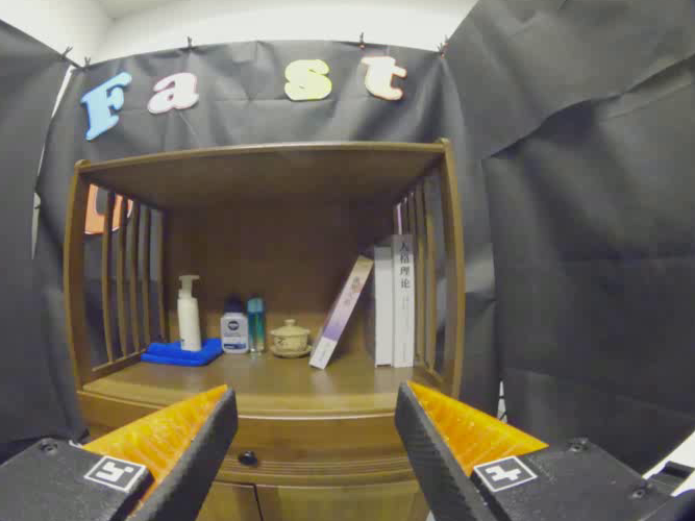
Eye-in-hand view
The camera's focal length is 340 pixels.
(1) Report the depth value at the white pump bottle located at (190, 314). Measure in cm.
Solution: 66.4
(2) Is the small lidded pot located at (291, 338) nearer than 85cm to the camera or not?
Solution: yes
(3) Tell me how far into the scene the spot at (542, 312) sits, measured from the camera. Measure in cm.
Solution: 88.0
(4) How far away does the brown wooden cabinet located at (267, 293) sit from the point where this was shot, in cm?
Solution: 76.0
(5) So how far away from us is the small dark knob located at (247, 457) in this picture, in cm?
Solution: 35.7
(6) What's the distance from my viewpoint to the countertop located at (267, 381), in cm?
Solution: 52.1
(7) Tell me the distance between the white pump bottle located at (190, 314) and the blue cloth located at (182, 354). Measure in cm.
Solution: 11.0
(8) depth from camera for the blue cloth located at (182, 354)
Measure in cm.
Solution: 59.2
